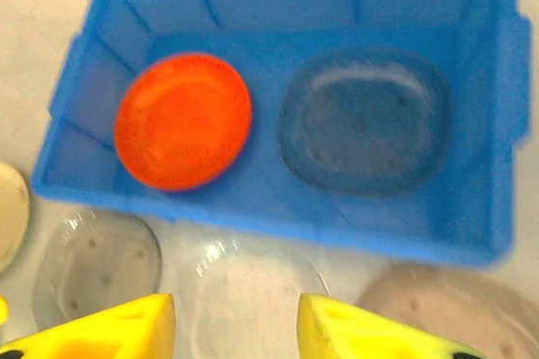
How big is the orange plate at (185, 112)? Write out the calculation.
Physical size ≈ 14.9 cm
Edge pixels: (152, 185), (215, 58)
Size in pixels = √((215 - 152)² + (185 - 58)²) = 142 px
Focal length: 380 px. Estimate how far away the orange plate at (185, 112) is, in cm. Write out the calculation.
Depth = focal length × physical size / size in pixels = 380 × 14.9 / 142 = 39.9 cm
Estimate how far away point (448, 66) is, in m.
0.336
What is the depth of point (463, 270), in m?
0.294
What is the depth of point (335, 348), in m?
0.065
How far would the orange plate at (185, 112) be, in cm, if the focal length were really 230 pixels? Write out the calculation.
Depth = focal length × physical size / size in pixels = 230 × 14.9 / 142 = 24.1 cm
